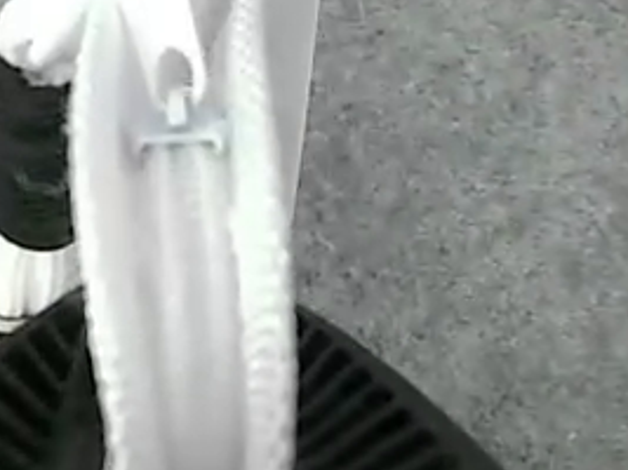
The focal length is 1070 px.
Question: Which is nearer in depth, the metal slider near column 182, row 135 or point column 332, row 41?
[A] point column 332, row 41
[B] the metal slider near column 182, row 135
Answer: B

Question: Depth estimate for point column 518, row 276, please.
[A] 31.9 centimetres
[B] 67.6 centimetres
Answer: A

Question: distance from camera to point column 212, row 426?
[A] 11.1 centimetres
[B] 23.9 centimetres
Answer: A

